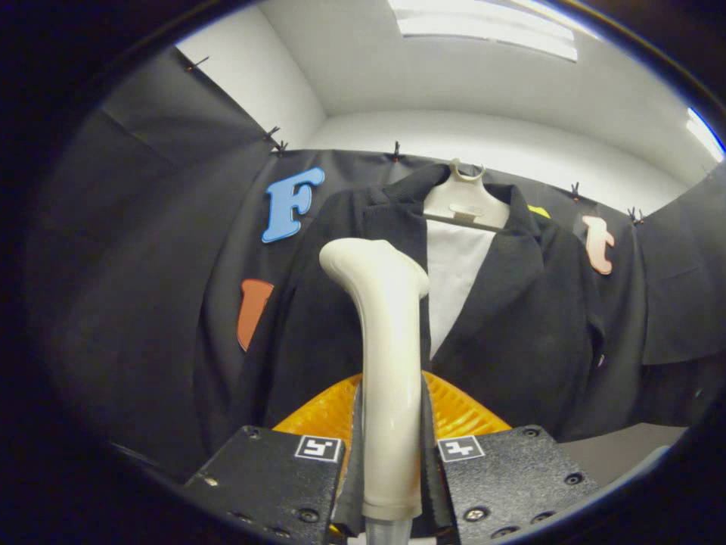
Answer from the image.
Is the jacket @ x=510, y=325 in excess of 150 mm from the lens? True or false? true
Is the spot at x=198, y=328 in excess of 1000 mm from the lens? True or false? false
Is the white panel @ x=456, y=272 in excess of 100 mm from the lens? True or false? true
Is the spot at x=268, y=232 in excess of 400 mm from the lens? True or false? true
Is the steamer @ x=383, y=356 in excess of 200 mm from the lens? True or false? false
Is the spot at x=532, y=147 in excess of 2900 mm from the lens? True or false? false
